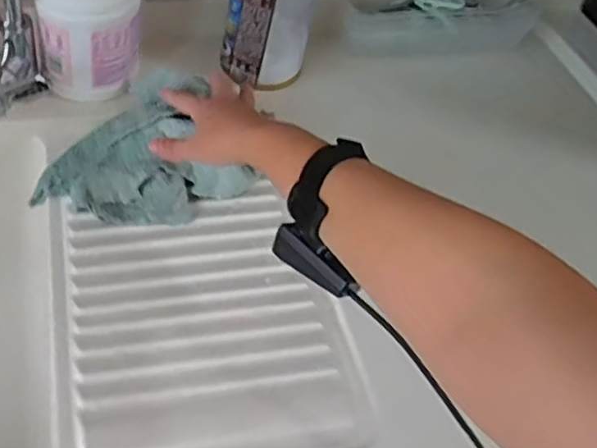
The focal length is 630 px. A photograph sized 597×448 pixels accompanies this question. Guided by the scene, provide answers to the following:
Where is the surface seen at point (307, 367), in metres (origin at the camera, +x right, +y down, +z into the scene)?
(0.002, 0.115, 0.556)

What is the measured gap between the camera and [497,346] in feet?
1.135

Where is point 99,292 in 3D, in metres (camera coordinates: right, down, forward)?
(-0.177, 0.060, 0.546)

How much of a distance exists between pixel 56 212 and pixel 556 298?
433 mm

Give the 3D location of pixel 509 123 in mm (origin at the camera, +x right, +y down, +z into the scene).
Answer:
(238, -122, 780)

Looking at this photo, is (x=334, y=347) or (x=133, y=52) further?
(x=133, y=52)

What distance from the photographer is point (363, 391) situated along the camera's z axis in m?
0.553

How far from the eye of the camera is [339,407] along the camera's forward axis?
54.3cm

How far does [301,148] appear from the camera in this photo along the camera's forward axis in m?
0.480

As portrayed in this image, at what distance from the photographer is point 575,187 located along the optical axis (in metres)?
0.749

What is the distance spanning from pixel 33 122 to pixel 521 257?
1.607ft

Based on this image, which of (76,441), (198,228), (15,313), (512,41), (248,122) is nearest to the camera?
(76,441)

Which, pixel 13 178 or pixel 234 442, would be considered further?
pixel 13 178

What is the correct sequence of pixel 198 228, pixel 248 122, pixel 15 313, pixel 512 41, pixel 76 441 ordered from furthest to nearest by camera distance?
pixel 512 41, pixel 15 313, pixel 198 228, pixel 248 122, pixel 76 441

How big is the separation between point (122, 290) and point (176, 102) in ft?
0.594

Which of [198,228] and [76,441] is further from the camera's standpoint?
[198,228]

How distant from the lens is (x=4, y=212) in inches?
26.41

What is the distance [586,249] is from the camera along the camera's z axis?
0.740m

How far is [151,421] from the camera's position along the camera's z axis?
1.640 feet

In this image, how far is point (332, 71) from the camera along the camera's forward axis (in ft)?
2.538

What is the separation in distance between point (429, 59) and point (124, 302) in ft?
1.559

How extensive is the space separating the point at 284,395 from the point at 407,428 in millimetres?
95

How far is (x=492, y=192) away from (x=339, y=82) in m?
0.213
